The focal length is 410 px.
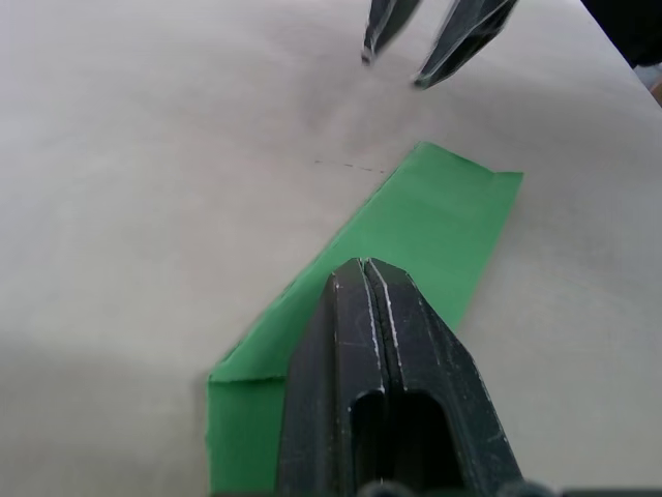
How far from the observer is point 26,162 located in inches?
4.44

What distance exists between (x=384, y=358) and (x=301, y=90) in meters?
0.129

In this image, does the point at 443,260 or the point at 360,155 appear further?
the point at 360,155

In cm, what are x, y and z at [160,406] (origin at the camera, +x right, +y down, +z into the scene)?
(-3.4, 3.2, 8.2)

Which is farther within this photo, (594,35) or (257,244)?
(594,35)

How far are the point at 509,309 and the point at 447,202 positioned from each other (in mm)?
38

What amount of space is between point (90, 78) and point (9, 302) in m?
0.089

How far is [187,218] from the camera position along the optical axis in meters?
0.112

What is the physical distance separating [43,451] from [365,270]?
0.232ft

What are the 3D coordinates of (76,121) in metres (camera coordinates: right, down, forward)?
(-0.080, -0.039, 0.126)

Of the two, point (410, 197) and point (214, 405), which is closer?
point (214, 405)

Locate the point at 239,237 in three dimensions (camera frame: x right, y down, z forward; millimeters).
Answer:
(-25, -3, 111)

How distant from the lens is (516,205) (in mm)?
144

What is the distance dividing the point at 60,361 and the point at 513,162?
0.528 ft

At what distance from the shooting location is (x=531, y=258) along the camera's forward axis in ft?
0.427

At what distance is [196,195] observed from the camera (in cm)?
11.7

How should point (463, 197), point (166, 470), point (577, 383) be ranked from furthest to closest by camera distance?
point (463, 197), point (577, 383), point (166, 470)

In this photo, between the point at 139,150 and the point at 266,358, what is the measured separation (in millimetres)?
78

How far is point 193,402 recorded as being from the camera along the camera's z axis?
0.083m

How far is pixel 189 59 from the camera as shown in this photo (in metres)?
0.159

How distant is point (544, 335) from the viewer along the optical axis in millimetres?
113

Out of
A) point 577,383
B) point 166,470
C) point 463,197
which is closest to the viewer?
point 166,470

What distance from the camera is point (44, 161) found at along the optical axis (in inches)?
4.50
